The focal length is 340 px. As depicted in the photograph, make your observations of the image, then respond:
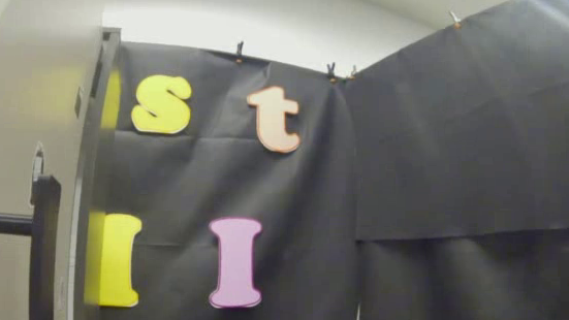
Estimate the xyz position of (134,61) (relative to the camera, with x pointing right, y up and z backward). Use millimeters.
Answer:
(-511, 437, -1094)

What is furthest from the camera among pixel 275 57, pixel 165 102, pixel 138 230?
pixel 275 57

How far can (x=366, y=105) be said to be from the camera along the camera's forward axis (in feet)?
3.871

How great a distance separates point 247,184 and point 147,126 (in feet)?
1.280

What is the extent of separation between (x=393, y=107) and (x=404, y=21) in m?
1.162

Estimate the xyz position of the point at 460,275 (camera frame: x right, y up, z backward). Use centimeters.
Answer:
(47.2, -28.6, -72.5)

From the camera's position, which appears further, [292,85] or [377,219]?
[292,85]

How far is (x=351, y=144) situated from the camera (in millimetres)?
1194

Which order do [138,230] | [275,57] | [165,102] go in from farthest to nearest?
[275,57], [165,102], [138,230]

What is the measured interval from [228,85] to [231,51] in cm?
20.0

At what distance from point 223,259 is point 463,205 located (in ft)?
2.256

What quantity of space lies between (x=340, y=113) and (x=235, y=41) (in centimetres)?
52.3

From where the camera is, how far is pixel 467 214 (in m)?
0.761

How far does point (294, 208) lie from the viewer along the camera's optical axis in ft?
3.350

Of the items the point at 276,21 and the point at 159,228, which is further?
the point at 276,21

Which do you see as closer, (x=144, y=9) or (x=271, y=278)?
(x=271, y=278)

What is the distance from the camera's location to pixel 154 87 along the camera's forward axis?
1.085m

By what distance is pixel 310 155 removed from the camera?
110.9 cm

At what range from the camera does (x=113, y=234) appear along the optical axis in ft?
2.765

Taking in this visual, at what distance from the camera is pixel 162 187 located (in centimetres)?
96.7

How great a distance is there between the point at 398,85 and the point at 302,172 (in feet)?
1.586

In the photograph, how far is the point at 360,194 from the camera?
1.104m

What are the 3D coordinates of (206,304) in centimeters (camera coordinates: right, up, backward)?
(-20.7, -45.9, -83.5)
